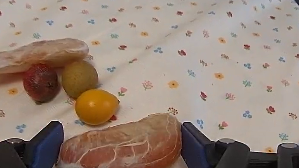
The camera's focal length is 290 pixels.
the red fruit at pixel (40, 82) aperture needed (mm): 26
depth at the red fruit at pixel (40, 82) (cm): 19.7
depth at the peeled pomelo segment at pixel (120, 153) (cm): 12.4
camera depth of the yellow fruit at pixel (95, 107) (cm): 18.4
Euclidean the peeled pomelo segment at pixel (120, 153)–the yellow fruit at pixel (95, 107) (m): 0.063
